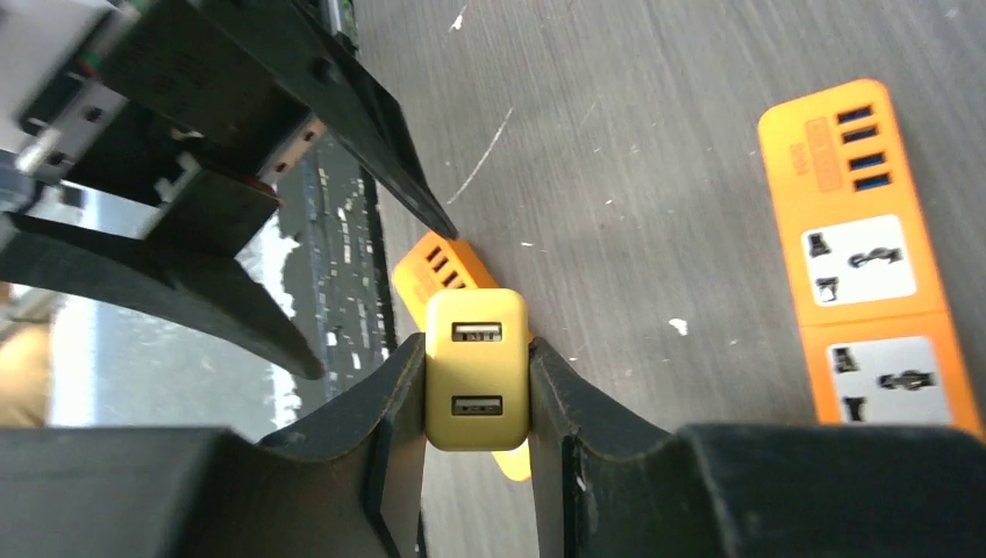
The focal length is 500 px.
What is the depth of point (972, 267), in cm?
20.9
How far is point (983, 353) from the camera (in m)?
0.204
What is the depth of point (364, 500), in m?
0.066
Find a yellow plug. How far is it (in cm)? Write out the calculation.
Pixel: (477, 388)
Opposite edges: (477, 290), (477, 449)
Apparent span = 449 - 290 = 159 px
Real span ≈ 3.9 cm
Distance = focal length * real span / apparent span = 500 * 3.9 / 159 = 12.3 cm
